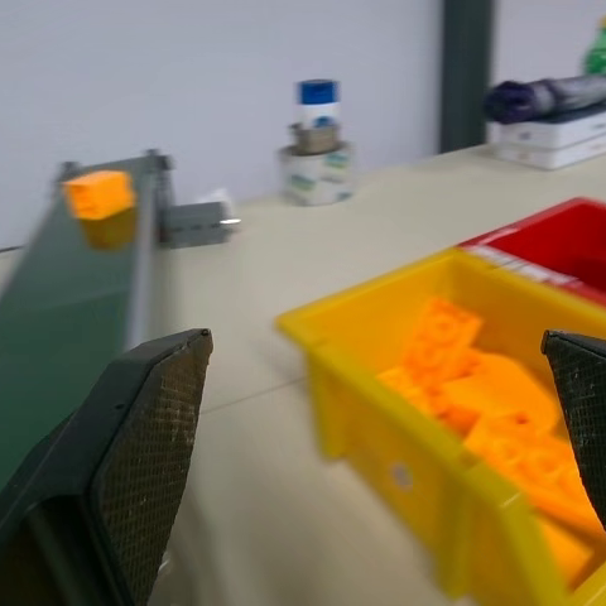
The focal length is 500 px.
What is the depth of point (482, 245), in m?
0.297
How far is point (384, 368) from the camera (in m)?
0.285
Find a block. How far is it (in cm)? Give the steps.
Position in the image: (100, 195)
Endpoints: (69, 204), (130, 185)
Size in the image = √((130 − 69)² + (204 − 185)²) = 64 px
Physical size ≈ 5.4 cm
Distance = focal length × physical size / size in the image = 500 × 5.4 / 64 = 42.2 cm
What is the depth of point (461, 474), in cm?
15.5
